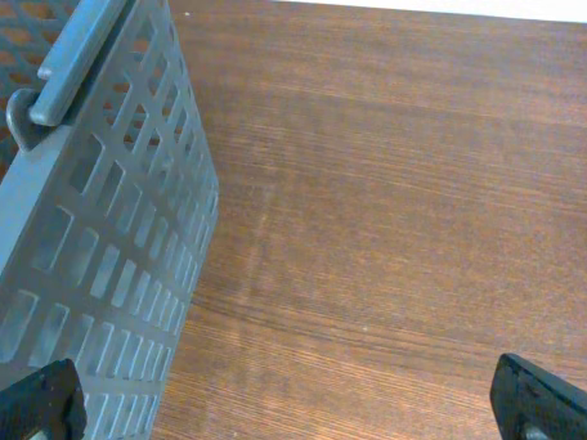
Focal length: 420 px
Is the grey plastic basket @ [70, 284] within a radius of 9 cm around the gripper fingertips?
Nope
